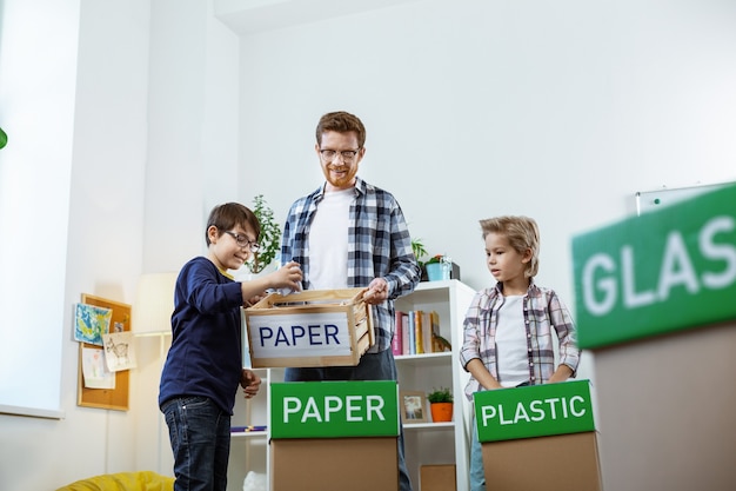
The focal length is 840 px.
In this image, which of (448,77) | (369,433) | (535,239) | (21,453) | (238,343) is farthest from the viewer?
(448,77)

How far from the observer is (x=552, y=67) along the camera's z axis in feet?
13.0

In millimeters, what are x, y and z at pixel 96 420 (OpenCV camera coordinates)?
(-1219, 788, 3779)

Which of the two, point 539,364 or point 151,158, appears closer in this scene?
point 539,364

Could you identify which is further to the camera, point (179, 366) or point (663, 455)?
point (179, 366)

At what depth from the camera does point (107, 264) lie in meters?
3.97

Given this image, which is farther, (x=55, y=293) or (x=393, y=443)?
(x=55, y=293)

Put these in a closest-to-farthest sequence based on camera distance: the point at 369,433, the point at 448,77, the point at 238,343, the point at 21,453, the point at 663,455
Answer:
1. the point at 663,455
2. the point at 369,433
3. the point at 238,343
4. the point at 21,453
5. the point at 448,77

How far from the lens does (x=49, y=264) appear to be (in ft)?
12.2

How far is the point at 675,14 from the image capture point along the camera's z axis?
379 centimetres

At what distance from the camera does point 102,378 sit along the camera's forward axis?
12.5 feet

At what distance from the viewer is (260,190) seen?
4445 mm

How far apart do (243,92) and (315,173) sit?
0.71 m

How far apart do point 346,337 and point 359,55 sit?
279 cm

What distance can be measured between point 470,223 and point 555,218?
398 mm

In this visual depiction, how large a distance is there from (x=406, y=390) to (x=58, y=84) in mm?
2143

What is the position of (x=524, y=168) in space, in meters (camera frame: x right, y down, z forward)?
(0.73, -0.36, 3.93)

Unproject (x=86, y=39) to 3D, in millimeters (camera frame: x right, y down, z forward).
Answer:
(-1340, -979, 4000)

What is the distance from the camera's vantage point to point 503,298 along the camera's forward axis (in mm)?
2525

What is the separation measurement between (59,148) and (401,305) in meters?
1.72

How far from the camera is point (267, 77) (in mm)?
4629

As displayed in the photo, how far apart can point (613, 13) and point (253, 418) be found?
257cm

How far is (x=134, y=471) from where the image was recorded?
3.93 m
